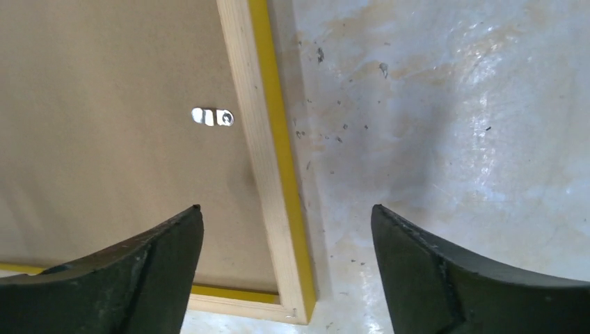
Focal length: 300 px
d(the surface at <87, 155>, the surface at <548, 108>) (cm) = 26.6
the surface at <32, 134> depth value (cm) = 21.9
the surface at <79, 316> to the surface at <99, 58> dist (cm) = 16.5
estimated depth of the surface at <87, 155> (cm) = 21.0
the surface at <67, 233> camera depth (cm) = 25.1
which farther the surface at <548, 108> or the surface at <97, 178> = surface at <97, 178>
the surface at <79, 316> depth estimate (cm) = 6.1
the surface at <99, 58> distance to camera (cm) = 17.6
